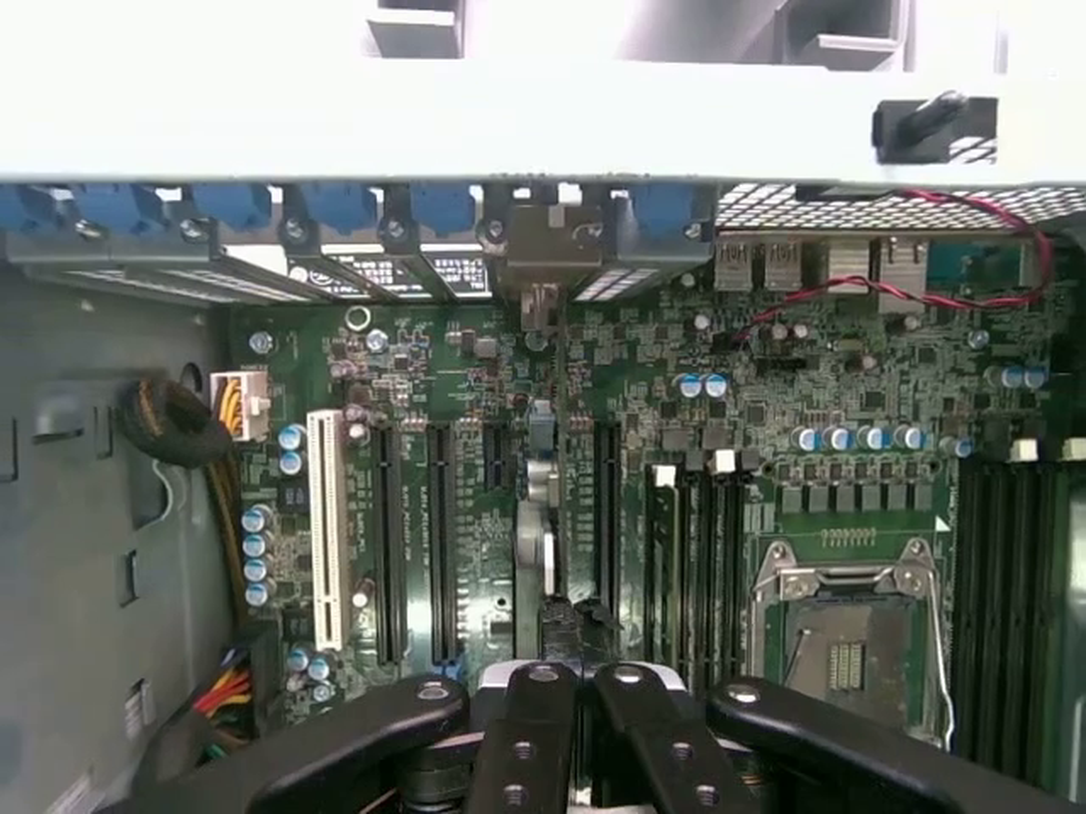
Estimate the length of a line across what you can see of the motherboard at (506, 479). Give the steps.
Physical size ≈ 27.4 cm
Endpoints: (243, 470), (958, 496)
Apparent size = √((958 - 243)² + (496 - 470)²) = 715 px
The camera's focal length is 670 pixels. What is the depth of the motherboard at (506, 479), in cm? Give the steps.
Depth = focal length × physical size / apparent size = 670 × 27.4 / 715 = 25.7 cm
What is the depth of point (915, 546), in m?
0.26
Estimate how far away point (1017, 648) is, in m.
0.26
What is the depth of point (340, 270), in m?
0.17
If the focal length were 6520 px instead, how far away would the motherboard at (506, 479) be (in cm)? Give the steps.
Depth = focal length × physical size / apparent size = 6520 × 27.4 / 715 = 249.9 cm
